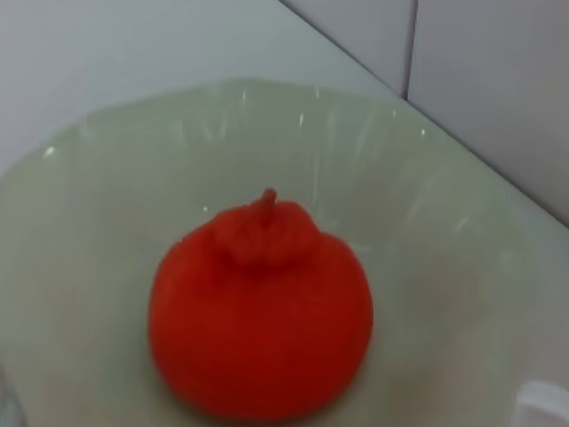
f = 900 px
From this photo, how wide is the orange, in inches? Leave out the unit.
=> 3.3
